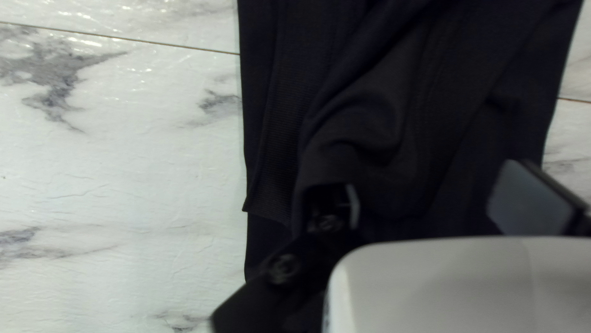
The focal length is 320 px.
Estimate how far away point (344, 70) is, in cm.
16.6
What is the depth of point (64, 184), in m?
0.198
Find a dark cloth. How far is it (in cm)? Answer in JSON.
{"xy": [401, 89], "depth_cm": 16.6}
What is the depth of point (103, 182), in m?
0.199
